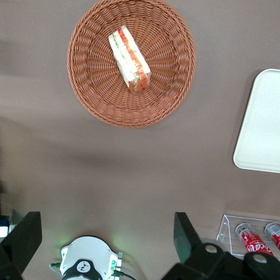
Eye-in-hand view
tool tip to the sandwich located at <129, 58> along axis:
33.0 cm
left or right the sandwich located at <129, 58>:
right
